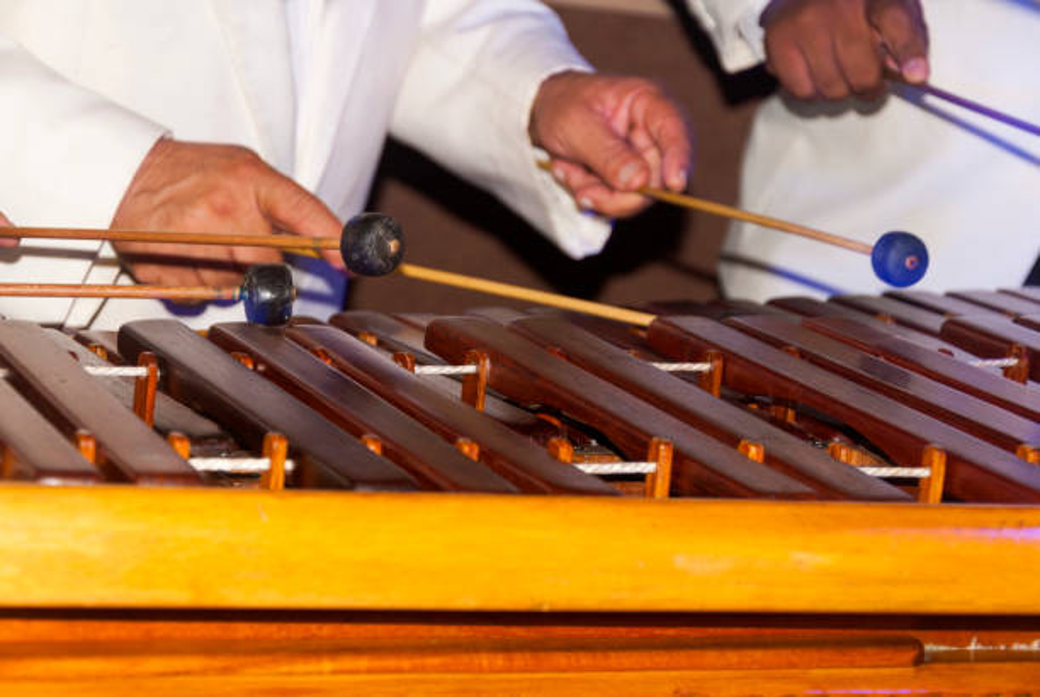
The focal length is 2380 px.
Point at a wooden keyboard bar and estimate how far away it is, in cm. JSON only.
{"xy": [706, 412], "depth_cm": 127.6}
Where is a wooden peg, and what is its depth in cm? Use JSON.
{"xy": [146, 388], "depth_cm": 124.6}
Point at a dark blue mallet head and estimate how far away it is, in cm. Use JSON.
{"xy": [373, 243], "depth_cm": 133.9}
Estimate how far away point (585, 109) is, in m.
1.820
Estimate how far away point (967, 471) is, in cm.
122.5
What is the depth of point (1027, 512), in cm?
116.3
